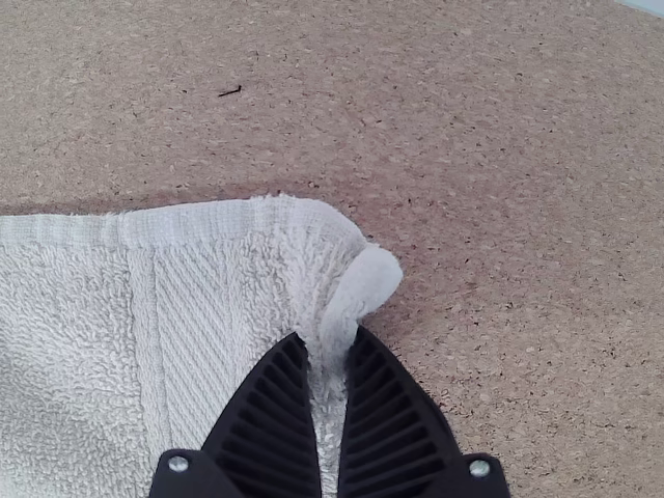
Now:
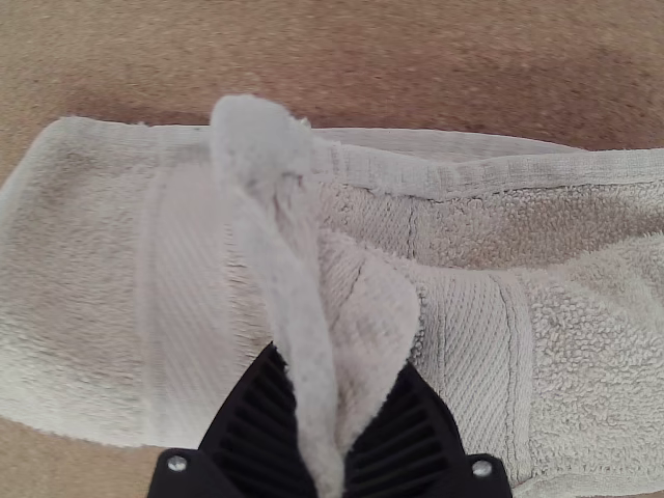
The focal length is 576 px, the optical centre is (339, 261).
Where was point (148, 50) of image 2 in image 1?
out of view
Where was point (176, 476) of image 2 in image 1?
on the gripper
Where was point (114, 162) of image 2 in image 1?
out of view
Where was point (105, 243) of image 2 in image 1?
out of view
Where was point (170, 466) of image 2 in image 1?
on the gripper
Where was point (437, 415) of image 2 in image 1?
on the gripper
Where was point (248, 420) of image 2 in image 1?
on the gripper
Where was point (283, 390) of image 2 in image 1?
moved
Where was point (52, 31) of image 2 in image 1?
out of view
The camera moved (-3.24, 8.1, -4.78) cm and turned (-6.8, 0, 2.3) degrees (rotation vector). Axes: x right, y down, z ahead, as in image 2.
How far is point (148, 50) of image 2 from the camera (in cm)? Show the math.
In image 1: out of view, so can't triangulate
Estimated depth ~ 17.6 cm
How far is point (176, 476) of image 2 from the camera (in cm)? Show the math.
In image 1: it moves with the camera, so can't triangulate
Estimated depth ~ 8.7 cm
